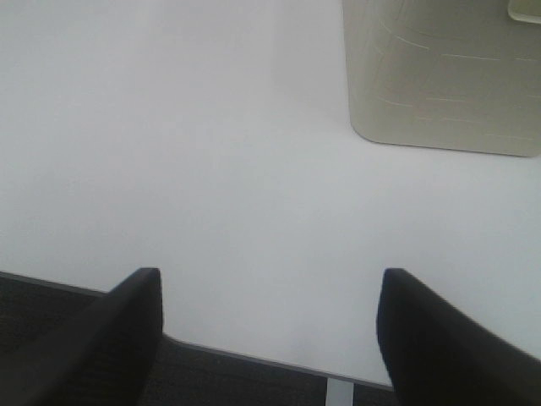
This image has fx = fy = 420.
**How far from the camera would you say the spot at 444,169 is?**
36.4 centimetres, roughly.

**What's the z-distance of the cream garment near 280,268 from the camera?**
This image doesn't seem to have a cream garment in it.

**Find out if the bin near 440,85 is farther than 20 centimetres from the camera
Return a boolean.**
true

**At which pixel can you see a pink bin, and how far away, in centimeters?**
I don't see a pink bin.

